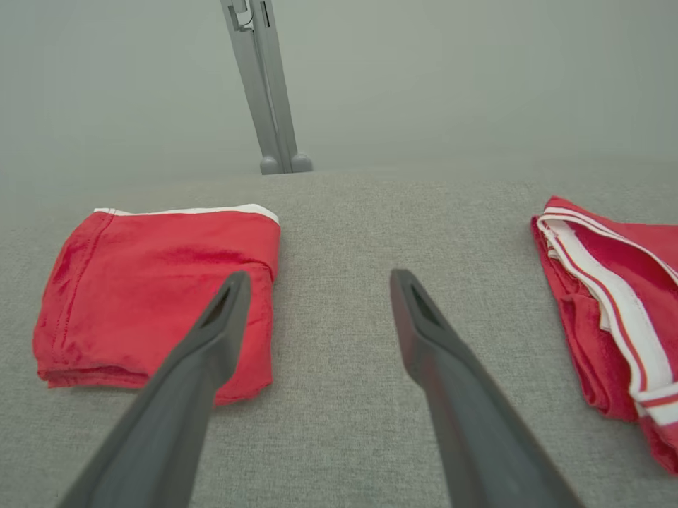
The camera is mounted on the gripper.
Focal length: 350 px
[request] From the viewpoint of this shot, is the surface at (626, 29) under 130 centimetres away? Return a boolean.
[reply] true
[request] Estimate the camera's range to the folded garment at (158, 311).
[reply] 21.4 centimetres
[request] Distance from camera to the surface at (611, 140) minus distance to the surface at (528, 382): what is it?
[reply] 44.4 centimetres
[request] I need the depth offset of the surface at (655, 132) relative to the surface at (47, 465), please.
[reply] 45.4 centimetres
[request] How far are the surface at (655, 132) and the folded garment at (158, 311) from each other?
[reply] 84.1 centimetres
[request] How far are the surface at (390, 418) and the surface at (528, 382) from each other?
[reply] 8.6 centimetres
